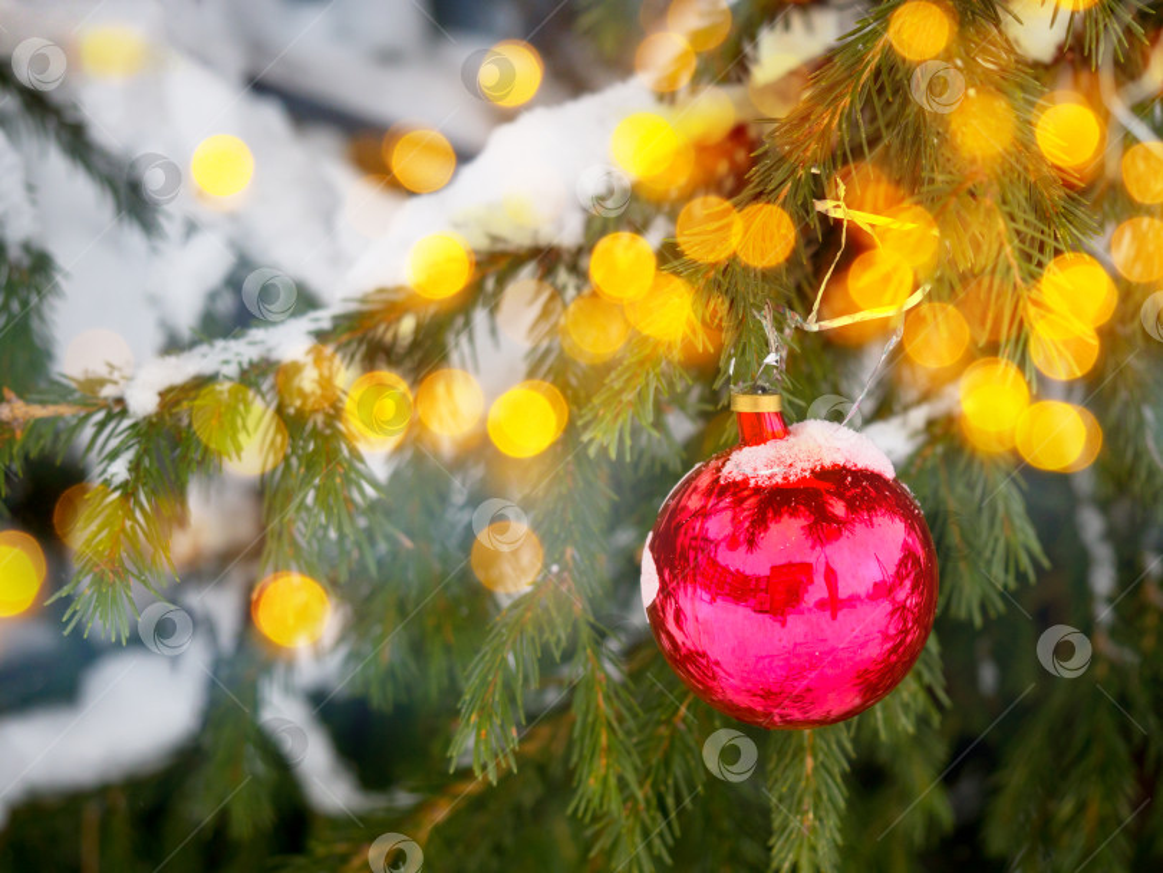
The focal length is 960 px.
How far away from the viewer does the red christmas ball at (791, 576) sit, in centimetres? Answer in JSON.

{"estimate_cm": 18.6}

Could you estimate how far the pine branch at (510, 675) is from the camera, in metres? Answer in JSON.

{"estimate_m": 0.244}

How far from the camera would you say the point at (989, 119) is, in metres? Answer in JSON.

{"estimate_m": 0.193}

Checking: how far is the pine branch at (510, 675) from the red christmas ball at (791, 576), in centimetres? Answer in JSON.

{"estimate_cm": 8.9}

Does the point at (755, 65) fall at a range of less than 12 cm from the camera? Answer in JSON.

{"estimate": false}

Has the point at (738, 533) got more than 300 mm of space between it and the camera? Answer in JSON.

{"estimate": false}

